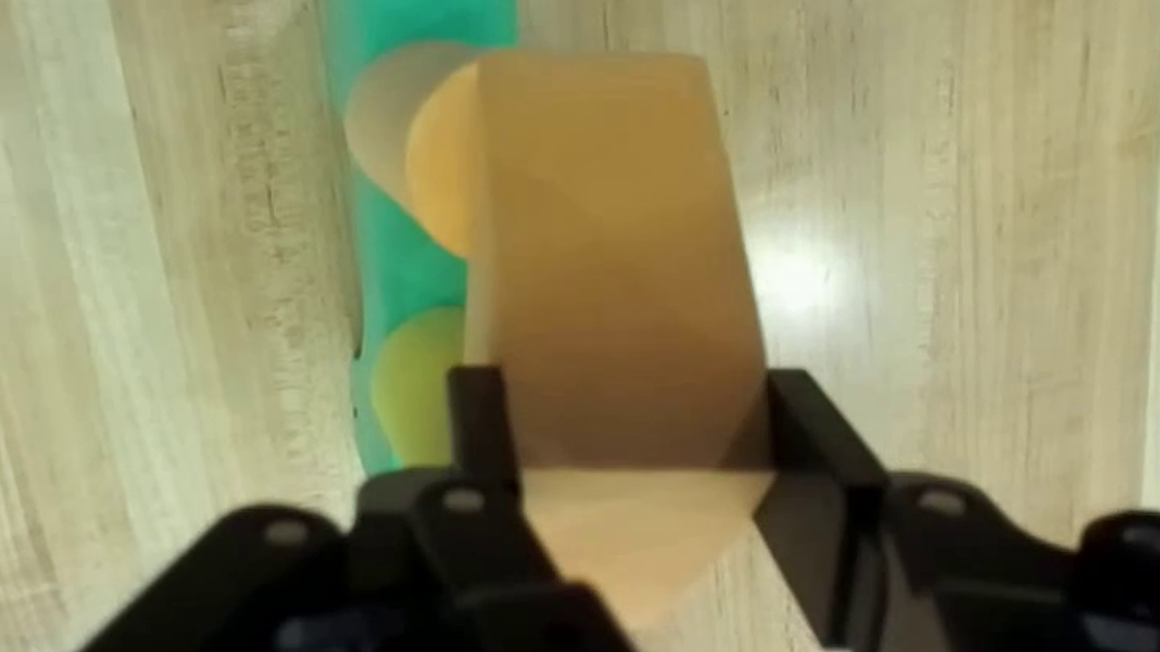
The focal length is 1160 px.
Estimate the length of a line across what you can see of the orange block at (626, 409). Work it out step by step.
True span ≈ 9.3 cm
Opposite edges: (558, 55), (666, 613)
Span in pixels = √((666 − 558)² + (613 − 55)²) = 568 px
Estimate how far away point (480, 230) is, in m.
0.18
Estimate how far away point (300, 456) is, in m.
0.38
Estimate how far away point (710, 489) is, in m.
0.16
